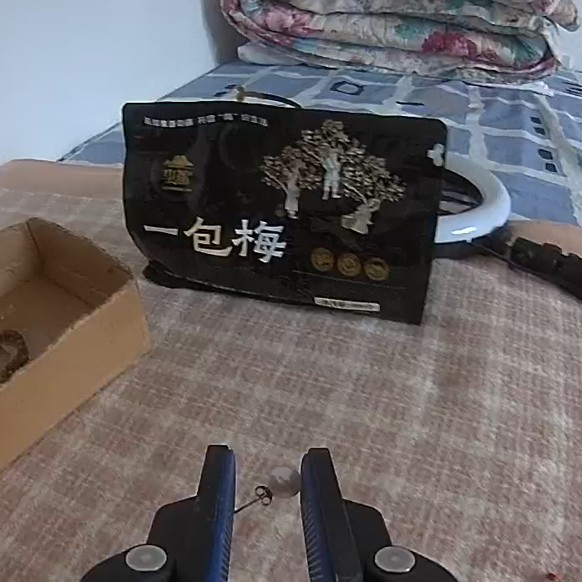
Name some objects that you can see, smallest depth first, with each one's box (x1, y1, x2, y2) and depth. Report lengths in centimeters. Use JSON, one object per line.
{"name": "black snack bag", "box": [123, 100, 447, 324], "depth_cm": 34.6}
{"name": "white ring light", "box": [434, 153, 511, 244], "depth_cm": 44.1}

